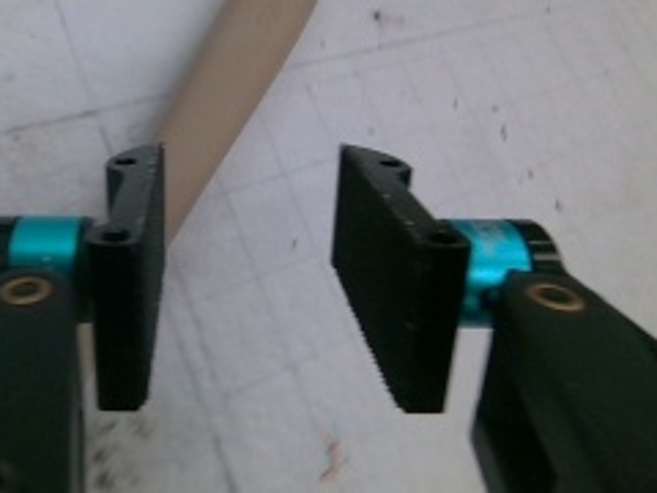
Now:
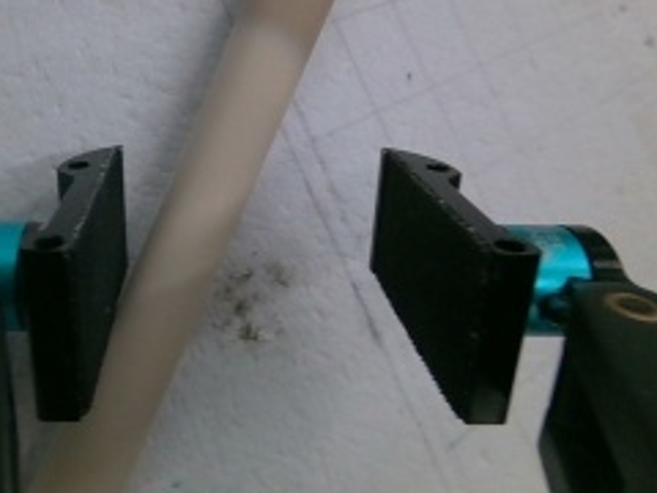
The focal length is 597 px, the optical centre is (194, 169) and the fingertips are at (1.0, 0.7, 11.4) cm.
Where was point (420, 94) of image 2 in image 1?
[304, 260]
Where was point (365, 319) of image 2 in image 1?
[223, 472]
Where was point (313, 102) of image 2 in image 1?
[194, 268]
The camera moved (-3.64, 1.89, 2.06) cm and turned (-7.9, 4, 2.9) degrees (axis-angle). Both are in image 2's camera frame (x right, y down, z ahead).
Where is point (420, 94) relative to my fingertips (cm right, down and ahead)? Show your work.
Same point in image 1: (304, 260)
Lens distortion: small
Without the rotation = (304, 260) rotated by (7.9, -4, -2.9) degrees = (263, 172)
Disparity in x = 263 - 420 = -157 px
Pixels from centre = 263 - 194 = 69 px
Depth = (focal length × move right - pixels from centre × move ahead) / disparity = (597 × (-3.64) - 69 × 2.06) / (-157) = (-2173.08 - 142.14) / (-157) = -2315.22 / (-157) = 14.7 cm
Right of the camera = (x - centre x) × depth / focal length = (420 - 194) × 14.7 / 597 = 5.6 cm
Down from the camera = (y - centre y) × depth / focal length = (94 - 169) × 14.7 / 597 = -1.8 cm
From the fingertips = (right, down, depth) - fingertips = (5.6, -1.8, 14.7) - (1.0, 0.7, 11.4) = (4.6, -2.5, 3.3) cm
Would the fingertips close on that exact spot? no
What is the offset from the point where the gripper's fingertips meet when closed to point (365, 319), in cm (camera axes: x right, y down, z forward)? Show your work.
Same point in image 1: (223, 472)
Lens distortion: small
Without the rotation = (223, 472) rotated by (7.9, -4, -2.9) degrees = (193, 374)
Disparity in x = 193 - 365 = -172 px
Pixels from centre = 193 - 194 = -1 px
Depth = (focal length × move right - pixels from centre × move ahead) / disparity = (597 × (-3.64) - (-1) × 2.06) / (-172) = (-2173.08 - (-2.06)) / (-172) = -2171.02 / (-172) = 12.6 cm
Right of the camera = (x - centre x) × depth / focal length = (365 - 194) × 12.6 / 597 = 3.6 cm
Down from the camera = (y - centre y) × depth / focal length = (319 - 169) × 12.6 / 597 = 3.2 cm
From the fingertips = (right, down, depth) - fingertips = (3.6, 3.2, 12.6) - (1.0, 0.7, 11.4) = (2.6, 2.5, 1.2) cm
Would the fingertips close on that exact spot? no
